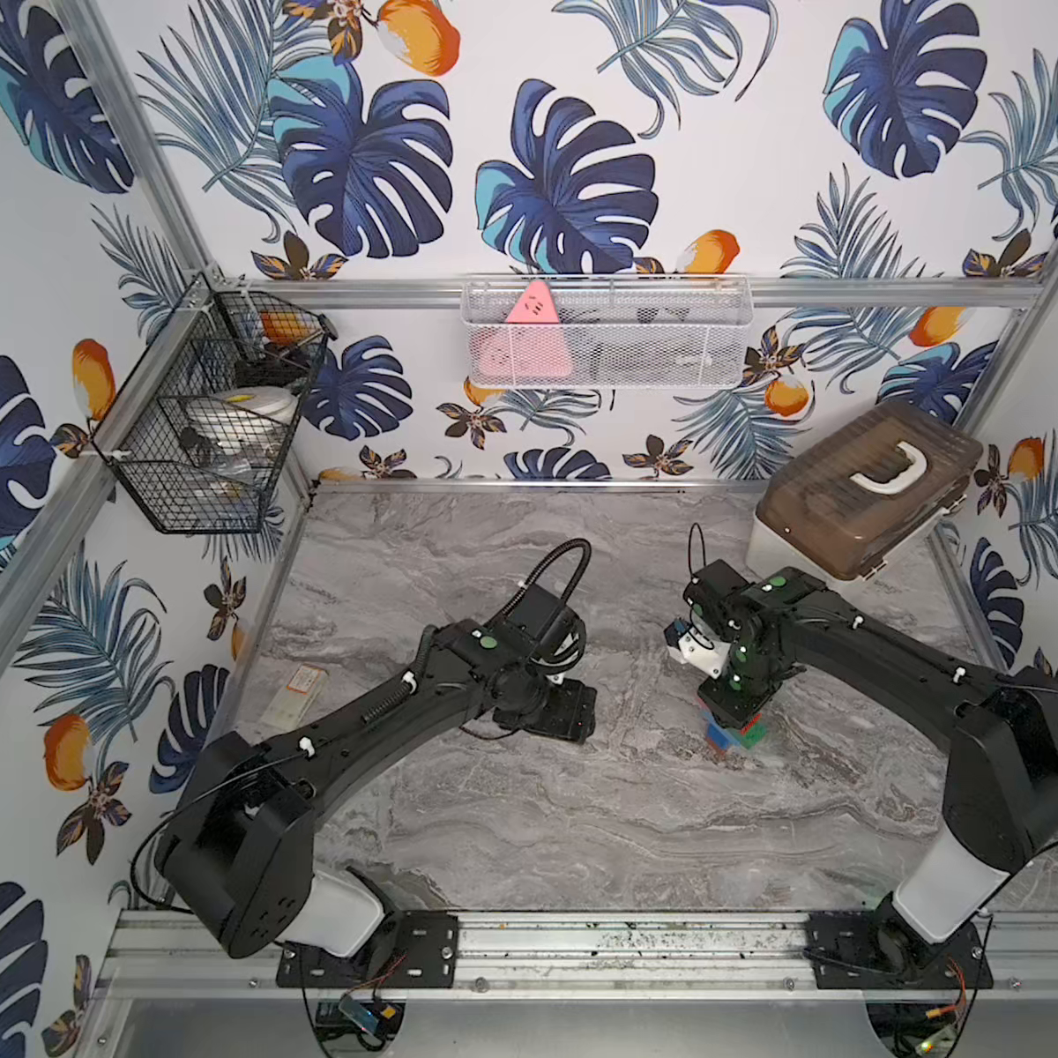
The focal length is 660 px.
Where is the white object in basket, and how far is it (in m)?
(246, 422), 0.817 m
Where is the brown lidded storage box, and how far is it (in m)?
(863, 497), 0.927 m
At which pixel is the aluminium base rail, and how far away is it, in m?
(760, 956), 0.773 m
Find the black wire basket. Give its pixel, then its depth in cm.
(199, 439), 84.0 cm
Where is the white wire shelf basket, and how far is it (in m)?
(624, 330), 1.035 m
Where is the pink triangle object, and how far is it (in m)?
(522, 346), 0.899 m
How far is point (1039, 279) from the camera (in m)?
0.936
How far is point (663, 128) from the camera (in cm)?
80.4
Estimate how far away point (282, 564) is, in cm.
118.1
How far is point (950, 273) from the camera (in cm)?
95.3
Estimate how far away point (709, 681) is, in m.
0.782
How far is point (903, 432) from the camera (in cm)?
102.9
